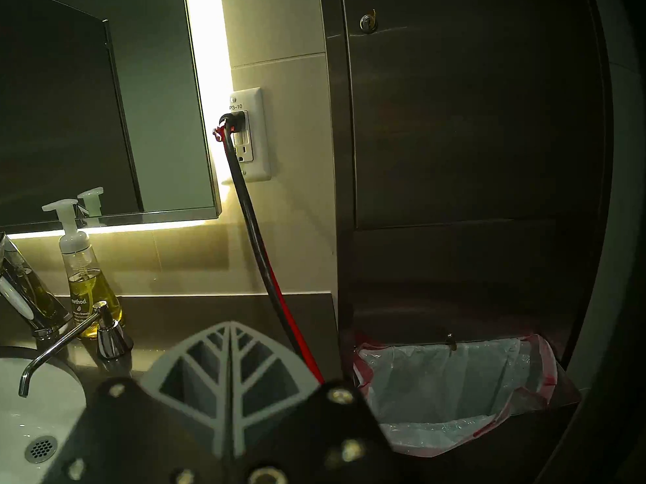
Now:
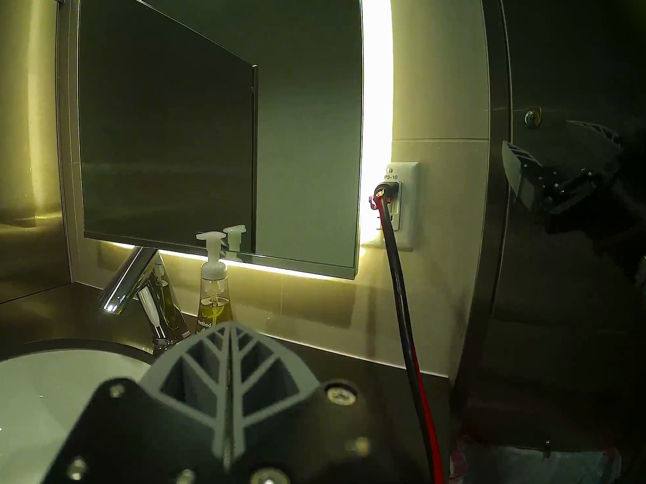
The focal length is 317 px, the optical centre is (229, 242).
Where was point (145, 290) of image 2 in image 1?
[3, 281]
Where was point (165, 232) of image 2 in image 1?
[17, 213]
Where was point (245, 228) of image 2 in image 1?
[102, 189]
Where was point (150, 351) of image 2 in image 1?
[34, 346]
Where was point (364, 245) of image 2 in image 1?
[226, 182]
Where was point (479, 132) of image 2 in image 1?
[314, 46]
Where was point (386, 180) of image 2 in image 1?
[231, 110]
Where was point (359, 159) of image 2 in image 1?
[196, 92]
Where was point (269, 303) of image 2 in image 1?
[148, 263]
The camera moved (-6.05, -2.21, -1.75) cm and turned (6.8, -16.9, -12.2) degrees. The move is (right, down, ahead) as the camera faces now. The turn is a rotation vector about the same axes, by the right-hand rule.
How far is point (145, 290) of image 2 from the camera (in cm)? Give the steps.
Same point in image 1: (3, 281)
Lens distortion: too large to triangulate
Estimated depth ≈ 50.5 cm
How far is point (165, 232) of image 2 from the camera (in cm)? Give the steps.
Same point in image 1: (17, 213)
Lens distortion: too large to triangulate
Estimated depth ≈ 59.4 cm
